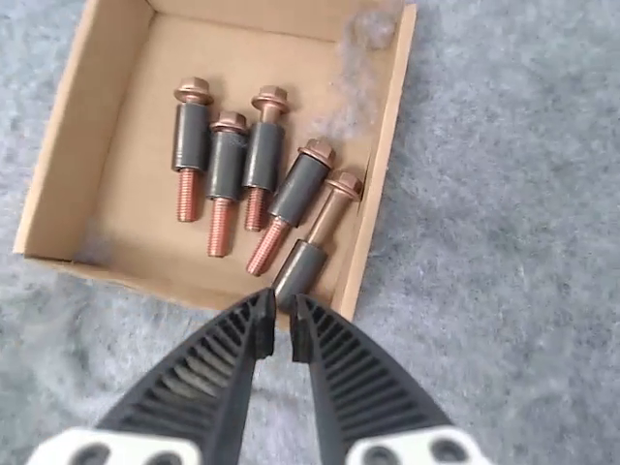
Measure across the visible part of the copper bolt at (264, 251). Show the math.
Actual size ≈ 3.2 cm
Edges: (252, 274), (283, 220)
Size in pixels = √((283 − 252)² + (274 − 220)²) = 62 px
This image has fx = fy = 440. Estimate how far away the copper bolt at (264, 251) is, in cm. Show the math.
Depth = focal length × actual size ÷ size in pixels = 440 × 3.2 ÷ 62 = 22.7 cm
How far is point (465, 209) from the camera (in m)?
0.223
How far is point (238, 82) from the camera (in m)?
0.249
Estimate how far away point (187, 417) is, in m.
0.082
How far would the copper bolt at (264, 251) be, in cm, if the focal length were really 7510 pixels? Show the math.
Depth = focal length × actual size ÷ size in pixels = 7510 × 3.2 ÷ 62 = 387.6 cm
